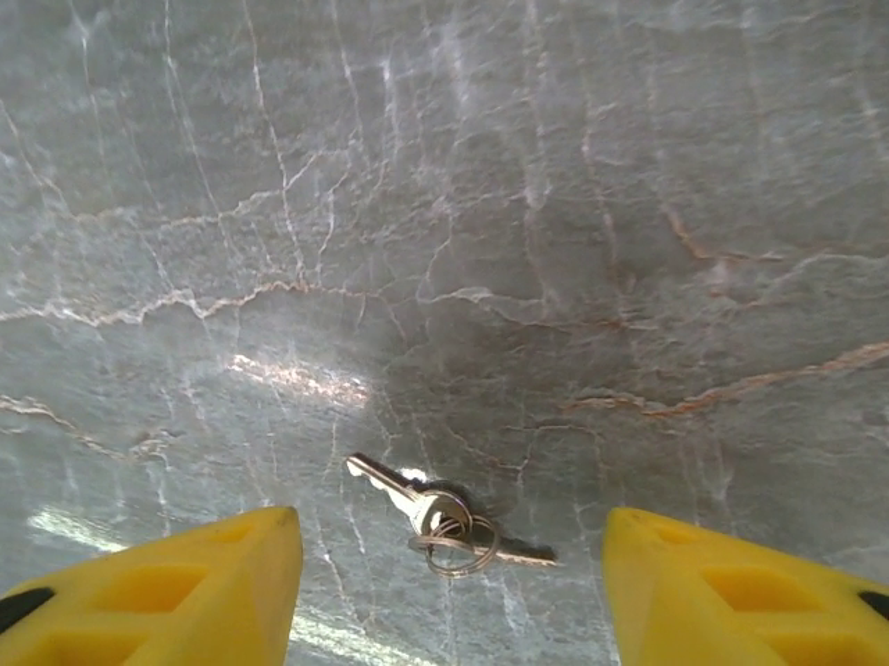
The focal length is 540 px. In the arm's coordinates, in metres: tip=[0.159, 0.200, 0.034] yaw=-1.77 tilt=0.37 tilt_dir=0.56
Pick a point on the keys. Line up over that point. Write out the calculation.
Keys: pixel (447, 518)
Where the gripper would land: (477, 480)
Error right in the image ≈ -0.006 m
Error up in the image ≈ -0.008 m
Image right, in the arm's axes = (cos(yaw), sin(yaw)) = (cos(-1.77), sin(-1.77)) = (-0.198, -0.980)
Image up, in the arm's axes = (-sin(yaw), cos(yaw)) = (0.980, -0.198)
Move = error right * image right + error up * image up = -0.006 * (-0.198, -0.980) + (-0.008) * (0.980, -0.198) = (-0.007, 0.007) m
New position = tip + move = (0.159, 0.200) + (-0.007, 0.007) = (0.152, 0.207) m
Length of the move = sqrt((-0.007)^2 + 0.007^2) = 0.010 m
Lined up before moving (within 0.02 m)? 0.010 < 0.02, so yes
